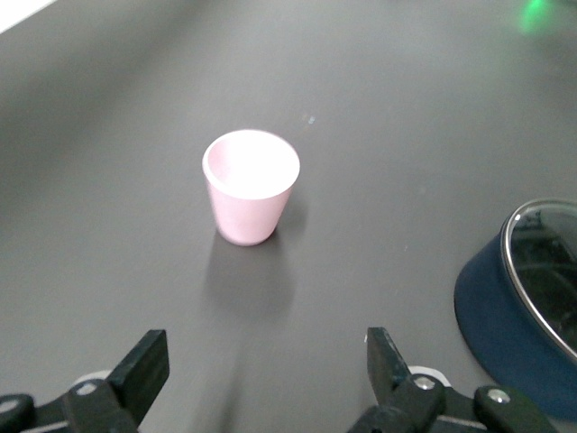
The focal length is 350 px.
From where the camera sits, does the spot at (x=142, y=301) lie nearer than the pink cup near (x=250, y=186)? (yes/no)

yes

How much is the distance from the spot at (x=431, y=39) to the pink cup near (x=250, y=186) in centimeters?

56.1 cm

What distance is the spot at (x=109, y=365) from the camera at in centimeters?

24.9 cm

